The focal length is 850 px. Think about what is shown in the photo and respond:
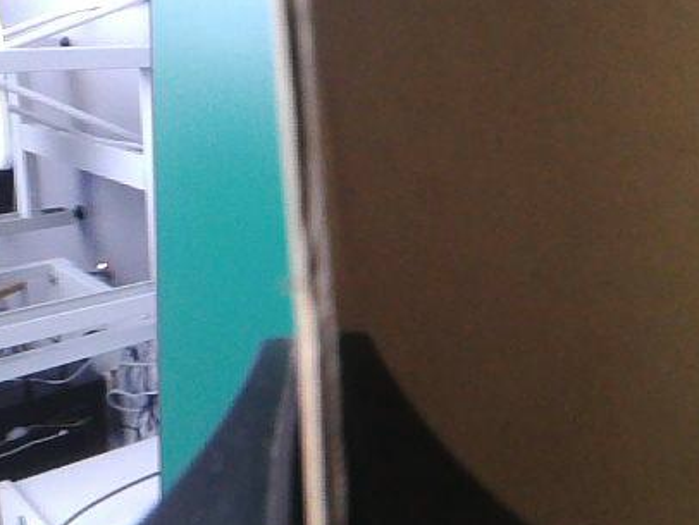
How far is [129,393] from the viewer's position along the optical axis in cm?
269.1

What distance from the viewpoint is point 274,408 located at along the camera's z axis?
0.096 metres

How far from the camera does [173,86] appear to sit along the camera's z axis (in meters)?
0.477

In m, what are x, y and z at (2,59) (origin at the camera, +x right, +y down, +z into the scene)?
(-0.869, -0.508, 2.068)

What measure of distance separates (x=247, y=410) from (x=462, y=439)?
0.083 metres

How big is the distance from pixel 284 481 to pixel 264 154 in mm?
350

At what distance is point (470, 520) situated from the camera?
7.6 cm

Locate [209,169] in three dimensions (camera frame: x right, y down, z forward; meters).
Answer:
(-0.078, -0.051, 0.467)

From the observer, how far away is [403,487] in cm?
8.1

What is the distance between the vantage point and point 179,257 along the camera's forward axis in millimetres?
512

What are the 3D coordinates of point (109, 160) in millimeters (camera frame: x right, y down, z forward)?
(-845, -356, 2947)

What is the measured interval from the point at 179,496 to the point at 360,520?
0.017m

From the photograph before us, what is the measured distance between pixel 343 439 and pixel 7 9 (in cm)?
386.6

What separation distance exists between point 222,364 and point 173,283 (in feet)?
0.208

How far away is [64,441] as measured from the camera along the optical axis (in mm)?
2775

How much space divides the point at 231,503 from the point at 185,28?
41.4 cm

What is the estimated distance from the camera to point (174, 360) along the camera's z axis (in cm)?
54.2

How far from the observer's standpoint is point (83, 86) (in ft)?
10.272
